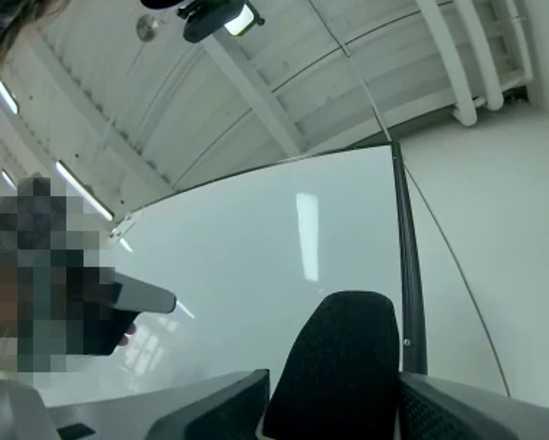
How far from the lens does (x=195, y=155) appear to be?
234.0 centimetres

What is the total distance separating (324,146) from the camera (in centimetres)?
156.6

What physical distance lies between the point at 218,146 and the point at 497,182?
218.2 centimetres

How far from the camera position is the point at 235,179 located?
686 mm

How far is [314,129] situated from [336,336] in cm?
183.3

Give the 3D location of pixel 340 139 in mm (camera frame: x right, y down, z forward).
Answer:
(443, -586, 1490)

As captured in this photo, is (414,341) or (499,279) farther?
(499,279)

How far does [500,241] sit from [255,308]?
65.8 cm

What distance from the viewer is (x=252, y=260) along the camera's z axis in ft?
1.145

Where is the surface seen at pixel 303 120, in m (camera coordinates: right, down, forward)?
(0.201, -0.800, 1.720)

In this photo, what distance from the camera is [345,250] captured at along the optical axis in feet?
0.885

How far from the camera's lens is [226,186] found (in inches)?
26.16

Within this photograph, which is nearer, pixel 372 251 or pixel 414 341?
pixel 414 341

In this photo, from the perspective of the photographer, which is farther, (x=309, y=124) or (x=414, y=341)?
(x=309, y=124)

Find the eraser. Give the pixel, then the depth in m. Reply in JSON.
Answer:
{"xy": [336, 374], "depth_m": 0.084}

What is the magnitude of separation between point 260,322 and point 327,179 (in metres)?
0.314

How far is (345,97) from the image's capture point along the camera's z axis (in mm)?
1483

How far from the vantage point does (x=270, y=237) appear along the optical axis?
0.376 m
